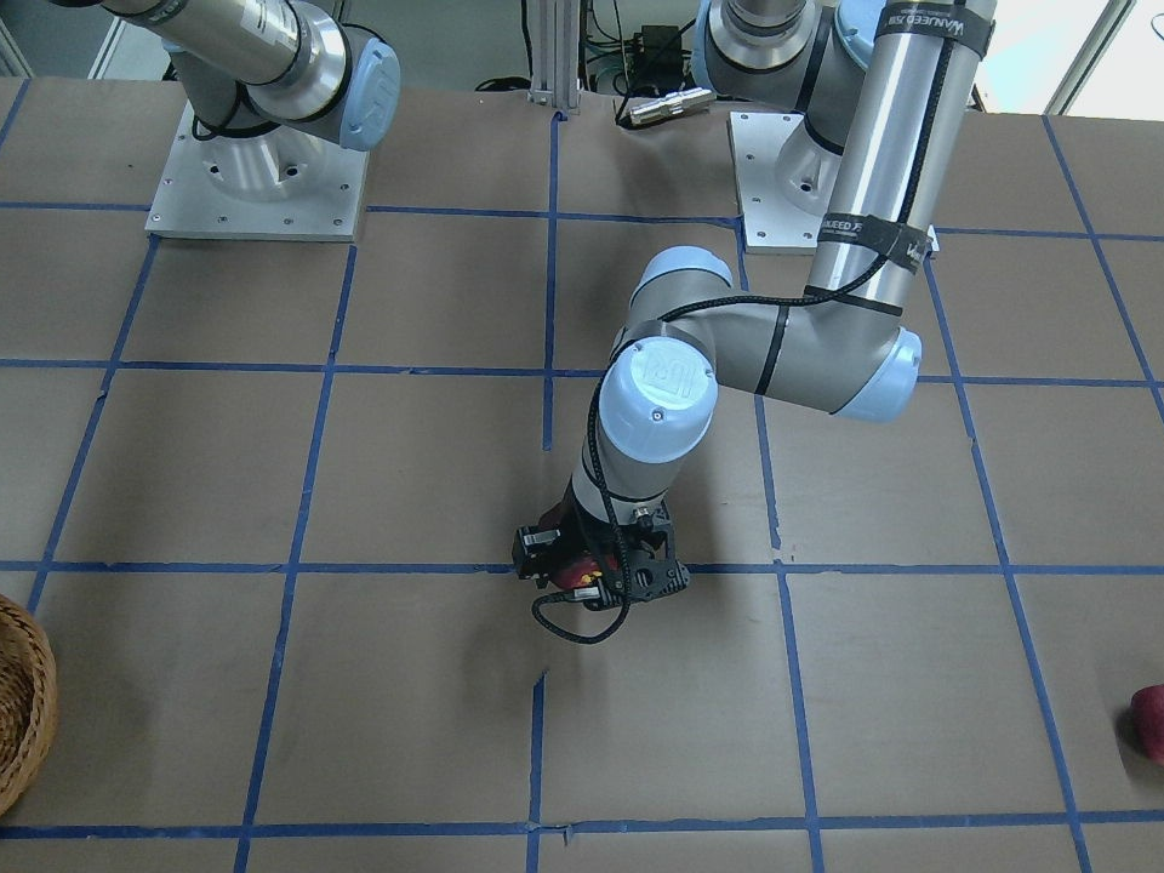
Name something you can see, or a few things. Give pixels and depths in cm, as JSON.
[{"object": "aluminium frame post", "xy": [554, 23], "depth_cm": 108.6}, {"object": "black power adapter", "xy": [656, 57], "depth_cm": 223.2}]
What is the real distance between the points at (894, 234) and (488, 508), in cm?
48.9
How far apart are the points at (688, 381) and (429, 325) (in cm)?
51.8
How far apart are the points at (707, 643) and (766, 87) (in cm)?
62.6
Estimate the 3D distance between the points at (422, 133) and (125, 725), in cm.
80.3
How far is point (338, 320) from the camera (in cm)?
99.3
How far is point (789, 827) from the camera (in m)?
0.74
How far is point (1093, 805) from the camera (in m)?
0.77
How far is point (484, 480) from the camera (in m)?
0.90
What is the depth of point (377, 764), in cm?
75.2
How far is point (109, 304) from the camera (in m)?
0.99
